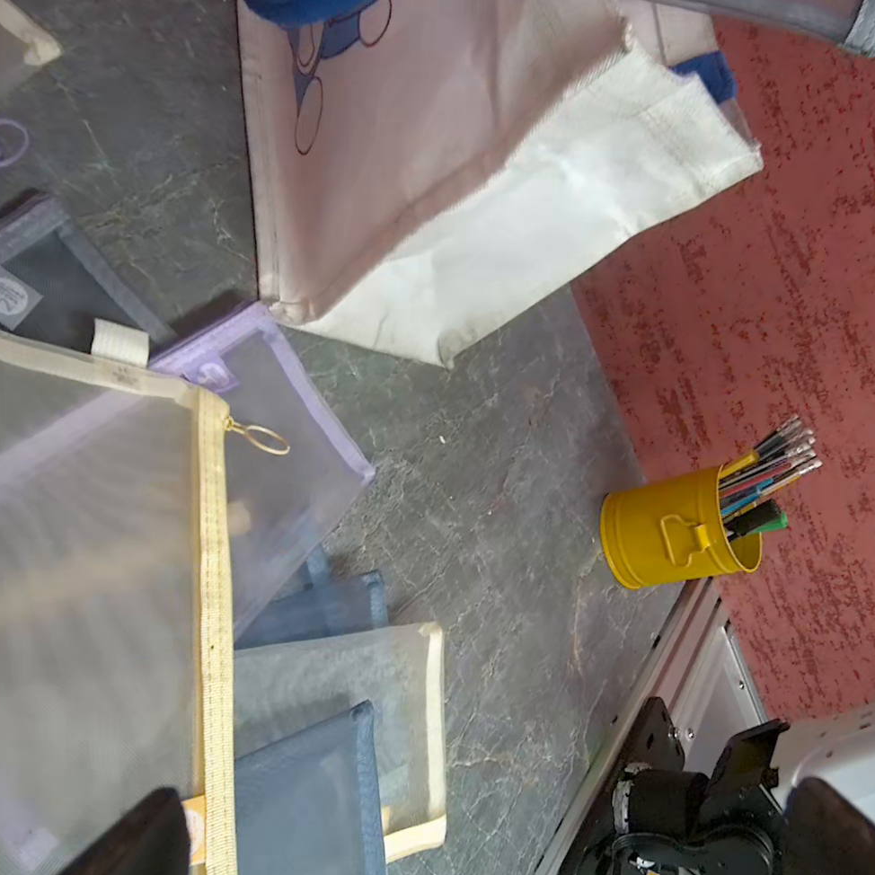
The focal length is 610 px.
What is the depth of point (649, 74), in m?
0.229
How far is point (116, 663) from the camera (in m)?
0.229
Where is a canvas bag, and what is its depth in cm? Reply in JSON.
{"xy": [480, 128], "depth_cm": 25.8}
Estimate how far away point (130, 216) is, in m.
0.307
